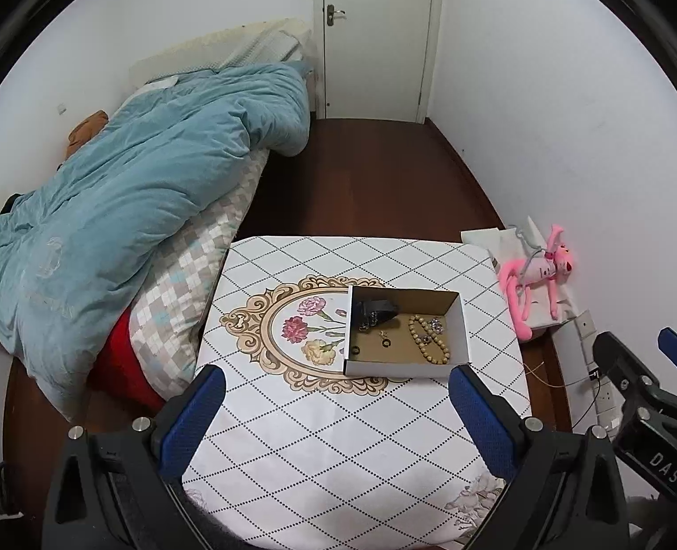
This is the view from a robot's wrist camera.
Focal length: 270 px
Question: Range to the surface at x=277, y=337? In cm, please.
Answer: 42.8 centimetres

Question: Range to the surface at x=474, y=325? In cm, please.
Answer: 44.2 centimetres

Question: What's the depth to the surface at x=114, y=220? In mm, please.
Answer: 355 millimetres

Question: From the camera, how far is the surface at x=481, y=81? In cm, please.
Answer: 107.2 centimetres

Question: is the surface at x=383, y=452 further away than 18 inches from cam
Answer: no

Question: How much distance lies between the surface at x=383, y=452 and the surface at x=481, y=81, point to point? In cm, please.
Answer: 170.7 centimetres

